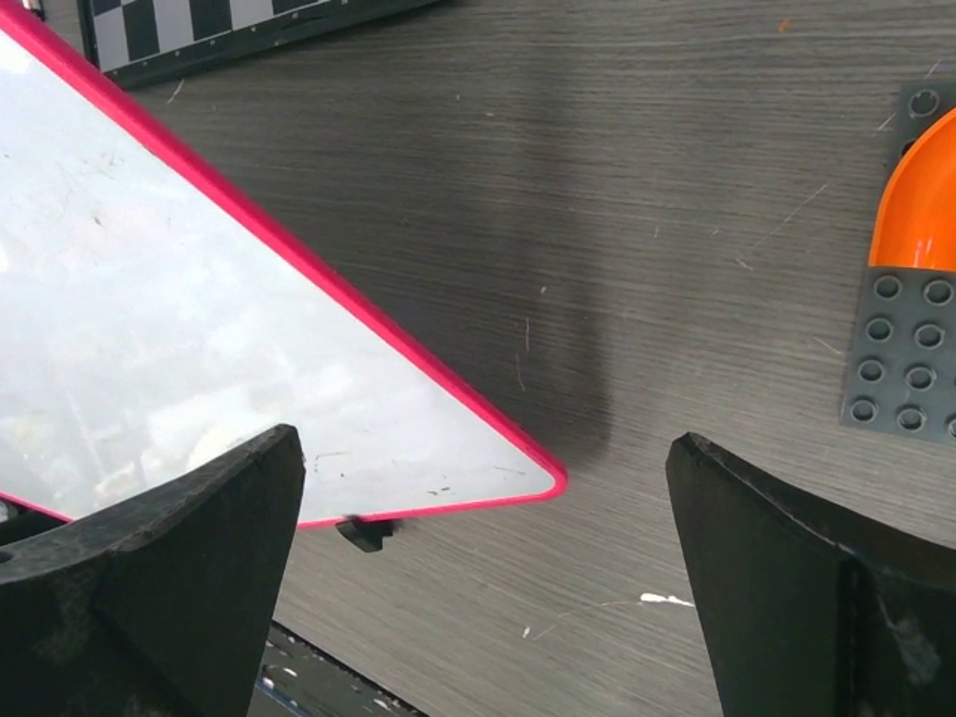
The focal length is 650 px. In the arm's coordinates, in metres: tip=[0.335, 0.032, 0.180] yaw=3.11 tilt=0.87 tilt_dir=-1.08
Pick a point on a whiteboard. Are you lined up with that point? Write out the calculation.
Whiteboard: at (115, 324)
Where the gripper would land if lowered vertically: (676, 358)
Gap right in the image ~ -0.162 m
Gap up in the image ~ 0.020 m
Image right, in the arm's axes = (cos(yaw), sin(yaw)) = (cos(3.11), sin(3.11)) = (-1.000, 0.032)
Image up, in the arm's axes = (-sin(yaw), cos(yaw)) = (-0.032, -1.000)
Move = gap right * image right + gap up * image up = -0.162 * (-1.000, 0.032) + 0.020 * (-0.032, -1.000) = (0.161, -0.025) m
New position = tip + move = (0.335, 0.032) + (0.161, -0.025) = (0.496, 0.007) m
Length of the move = sqrt(0.161**2 + (-0.025)**2) = 0.163 m
Lined up (within 0.02 m)? 0.163 >= 0.02, so no
